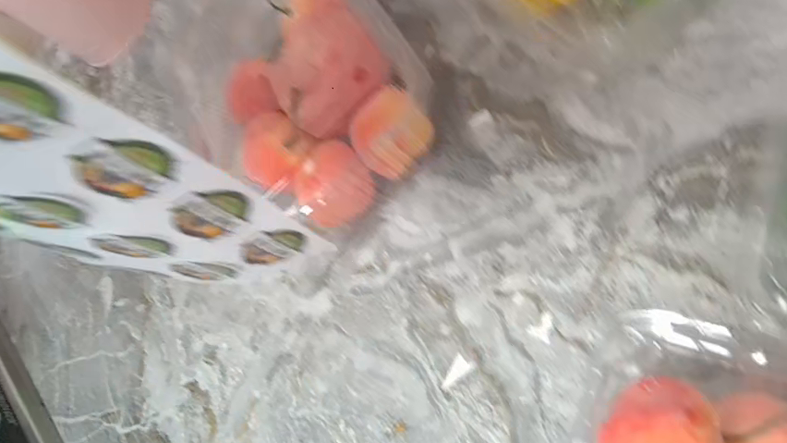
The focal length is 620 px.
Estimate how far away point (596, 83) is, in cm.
33.0
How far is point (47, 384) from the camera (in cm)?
46.9
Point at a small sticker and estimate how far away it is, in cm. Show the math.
Position in the image: (211, 212)
Edges: (171, 215), (246, 215)
Size in the image = 246 - 171 = 75 px
Actual size ~ 2.9 cm
Depth = focal length * actual size / size in the image = 620 * 2.9 / 75 = 24.0 cm
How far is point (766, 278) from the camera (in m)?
0.267
